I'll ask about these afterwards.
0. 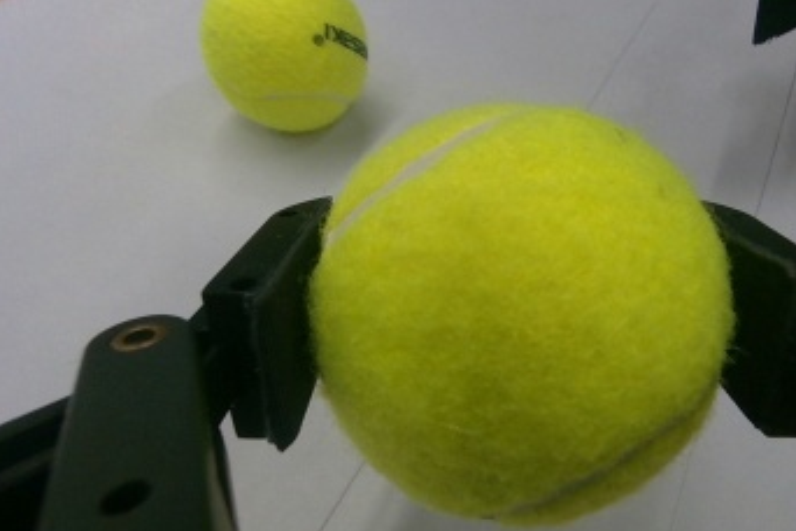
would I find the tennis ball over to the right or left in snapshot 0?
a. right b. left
a.
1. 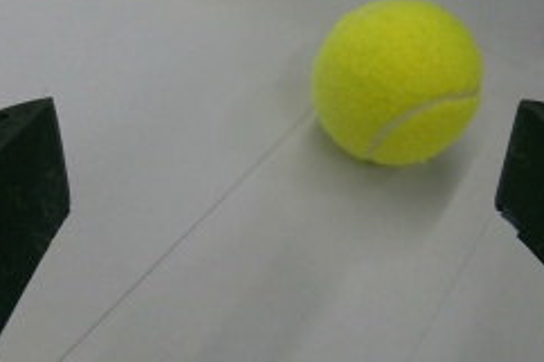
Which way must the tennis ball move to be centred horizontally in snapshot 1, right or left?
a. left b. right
a.
